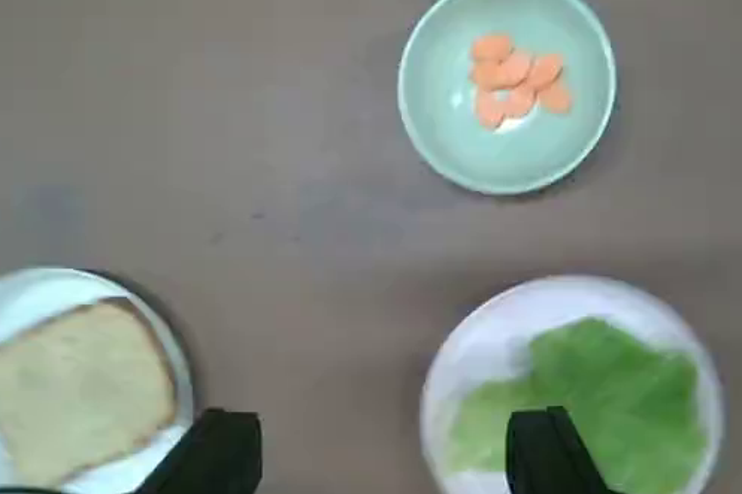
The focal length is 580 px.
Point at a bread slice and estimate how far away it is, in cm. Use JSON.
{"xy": [76, 393], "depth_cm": 39.4}
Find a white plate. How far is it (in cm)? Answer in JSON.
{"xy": [484, 348], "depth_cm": 37.6}
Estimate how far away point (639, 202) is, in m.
0.370
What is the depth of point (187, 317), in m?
0.405
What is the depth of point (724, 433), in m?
0.374
